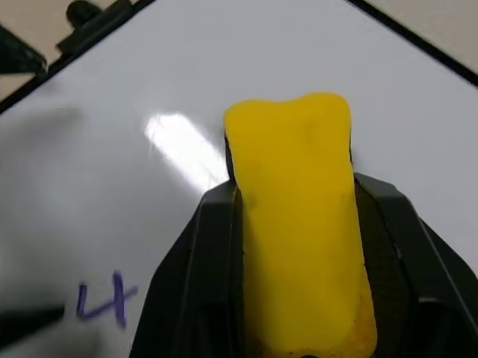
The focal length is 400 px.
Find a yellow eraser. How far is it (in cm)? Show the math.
Position in the image: (301, 236)
Endpoints: (287, 101), (313, 355)
Size in the image = sqrt((313 - 287)**2 + (355 - 101)**2) = 255 px
Actual size ~ 6.1 cm
Depth = focal length * actual size / size in the image = 400 * 6.1 / 255 = 9.6 cm
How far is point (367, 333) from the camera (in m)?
0.08
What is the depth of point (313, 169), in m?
0.10
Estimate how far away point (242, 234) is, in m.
0.09
